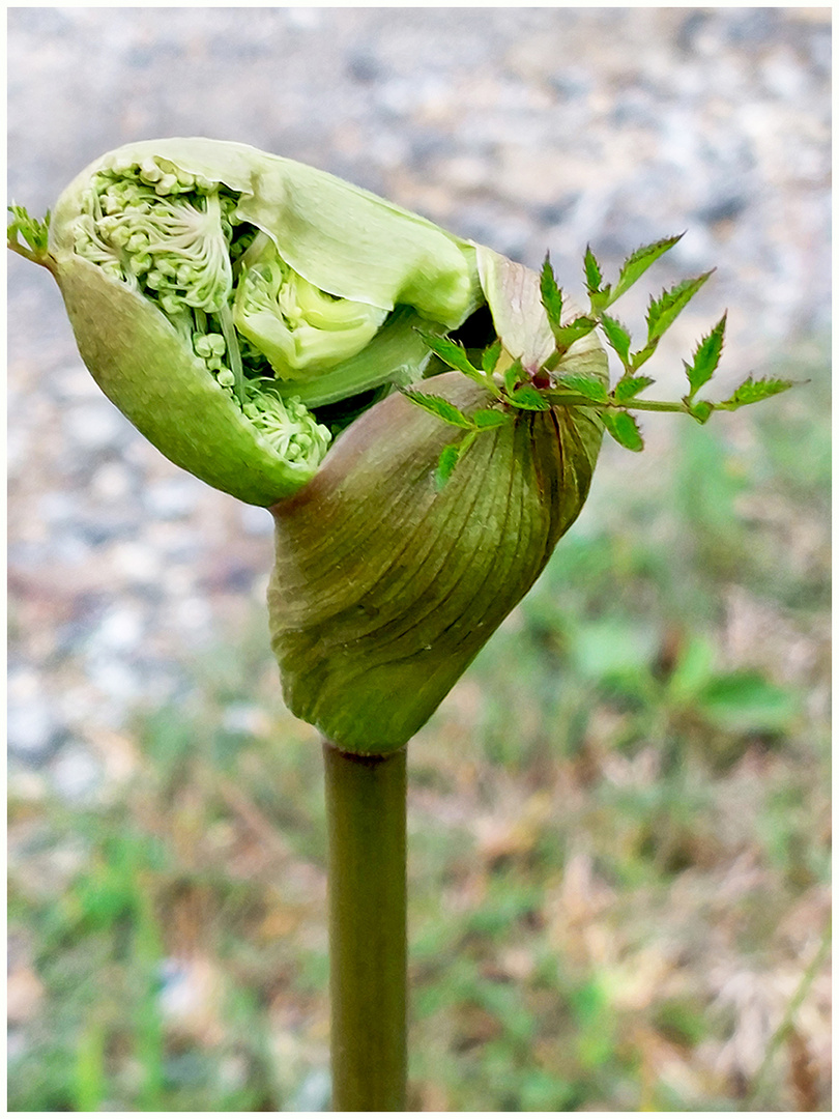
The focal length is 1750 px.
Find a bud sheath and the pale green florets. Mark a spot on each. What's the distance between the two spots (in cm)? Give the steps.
Bud sheath: at (416, 556), depth ≈ 22.2 cm
Pale green florets: at (199, 284), depth ≈ 21.7 cm
Gap in the image plane ≈ 4.3 cm
Depth gap = 22.2 - 21.7 = 0.5 cm
Straight-line distance = √(gap in the image plane² + depth gap²) = √(4.3² + 0.5²) = 4.3 cm
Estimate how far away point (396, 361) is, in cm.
23.4
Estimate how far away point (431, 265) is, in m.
0.229
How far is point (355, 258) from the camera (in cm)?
22.6
